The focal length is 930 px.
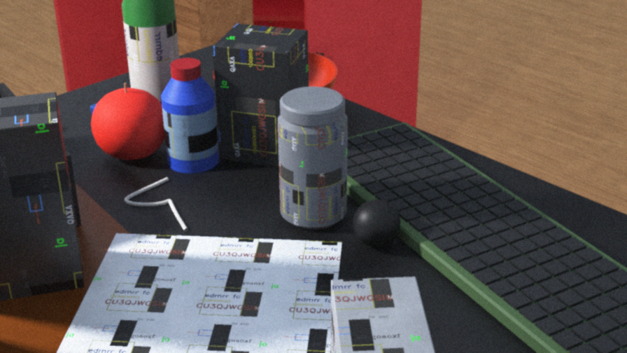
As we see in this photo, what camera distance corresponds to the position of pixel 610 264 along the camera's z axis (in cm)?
78.7

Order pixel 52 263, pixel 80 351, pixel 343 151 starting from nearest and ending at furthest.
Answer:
pixel 80 351 → pixel 52 263 → pixel 343 151

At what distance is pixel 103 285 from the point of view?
2.609 feet

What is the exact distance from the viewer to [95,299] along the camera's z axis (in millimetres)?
778

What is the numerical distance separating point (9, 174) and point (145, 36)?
13.78 inches

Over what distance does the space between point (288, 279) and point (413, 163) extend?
21.7cm

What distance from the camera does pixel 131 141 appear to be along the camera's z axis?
0.96 meters

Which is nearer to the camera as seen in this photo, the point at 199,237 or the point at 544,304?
the point at 544,304

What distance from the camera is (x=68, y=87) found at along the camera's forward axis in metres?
2.54

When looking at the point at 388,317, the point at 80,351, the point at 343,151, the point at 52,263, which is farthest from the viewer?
the point at 343,151

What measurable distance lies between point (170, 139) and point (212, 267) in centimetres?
19.3

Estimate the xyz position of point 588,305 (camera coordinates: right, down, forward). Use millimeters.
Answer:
(217, 102, 738)

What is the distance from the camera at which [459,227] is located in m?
0.84

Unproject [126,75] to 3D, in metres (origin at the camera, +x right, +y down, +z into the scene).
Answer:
(-0.240, -0.130, 1.199)

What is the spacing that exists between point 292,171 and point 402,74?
1939mm

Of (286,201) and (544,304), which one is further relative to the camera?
(286,201)

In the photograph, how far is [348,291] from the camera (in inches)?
24.23

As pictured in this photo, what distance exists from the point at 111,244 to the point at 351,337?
349 millimetres

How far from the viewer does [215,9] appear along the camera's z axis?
2.25 meters

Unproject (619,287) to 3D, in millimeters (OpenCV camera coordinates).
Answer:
(250, 91, 763)

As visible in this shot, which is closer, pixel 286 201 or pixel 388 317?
pixel 388 317

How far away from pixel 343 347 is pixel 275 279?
241 mm

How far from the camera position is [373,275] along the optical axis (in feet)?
2.64
